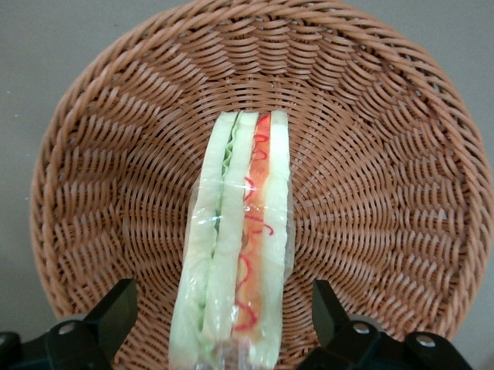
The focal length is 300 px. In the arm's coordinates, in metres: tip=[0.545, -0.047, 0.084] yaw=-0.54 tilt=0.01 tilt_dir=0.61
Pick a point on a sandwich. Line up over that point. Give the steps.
Sandwich: at (238, 247)
Where the gripper would land: (226, 284)
Gap right in the picture ~ 0.007 m
Gap up in the picture ~ 0.027 m
Picture right, in the arm's axes = (cos(yaw), sin(yaw)) = (cos(-0.54), sin(-0.54)) = (0.858, -0.514)
Picture up, in the arm's axes = (-sin(yaw), cos(yaw)) = (0.514, 0.858)
Move = gap right * picture right + gap up * picture up = 0.007 * (0.858, -0.514) + 0.027 * (0.514, 0.858) = (0.020, 0.020) m
Target = tip + move = (0.545, -0.047) + (0.020, 0.020) = (0.565, -0.027) m
Length of the move = sqrt(0.020**2 + 0.020**2) = 0.028 m
Lined up to begin with (within 0.02 m)? 0.028 >= 0.02, so no
